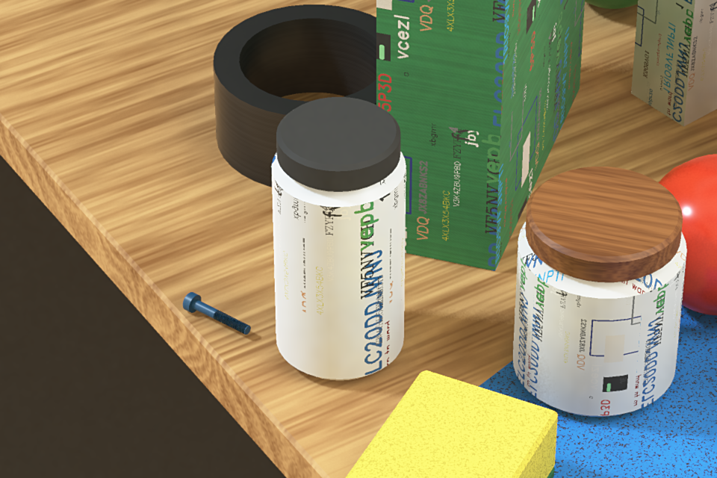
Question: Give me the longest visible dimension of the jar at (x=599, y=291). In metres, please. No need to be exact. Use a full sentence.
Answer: Along its longest axis, the jar at (x=599, y=291) measures 0.1 m.

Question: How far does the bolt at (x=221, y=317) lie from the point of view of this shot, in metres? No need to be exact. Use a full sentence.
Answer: The camera is separated from the bolt at (x=221, y=317) by 1.3 m.

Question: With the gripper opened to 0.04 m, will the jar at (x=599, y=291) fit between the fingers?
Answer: No.

